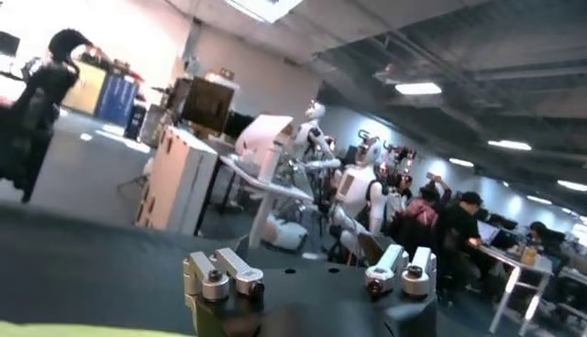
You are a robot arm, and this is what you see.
the depth at the point at x=523, y=179 in m? Number only.
=> 6.37
distance from camera to the point at x=437, y=240 in m? Number only.
=> 2.91
I need the actual distance from the point at x=437, y=240 to the point at x=67, y=56, not the on-screen one. Measure in m. Number only.
=> 3.18
Is the point at x=397, y=234 out past 2 m from the camera? (Y/N)
=> Y
Which of the point at x=304, y=185 and the point at x=152, y=33 is the camera farther from?
=> point at x=152, y=33
What's the spatial distance between the point at x=397, y=234 and the point at x=523, y=179 in m? Number only.
=> 5.15
